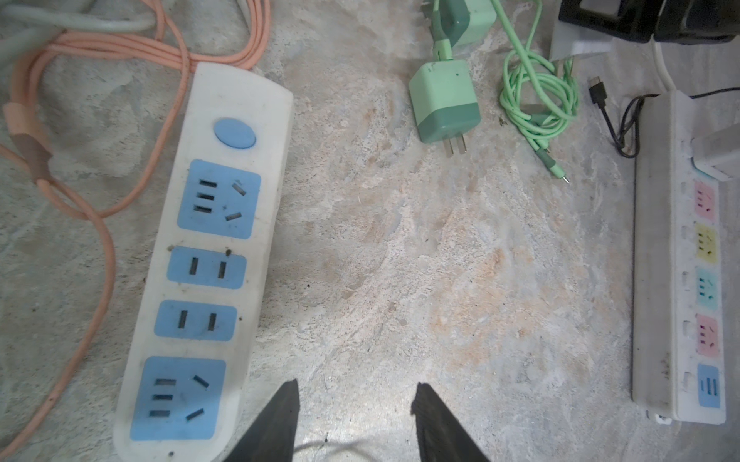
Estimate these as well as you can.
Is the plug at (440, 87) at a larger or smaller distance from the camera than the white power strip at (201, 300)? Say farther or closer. farther
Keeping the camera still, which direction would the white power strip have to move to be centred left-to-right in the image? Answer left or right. right
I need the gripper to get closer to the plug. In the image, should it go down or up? up
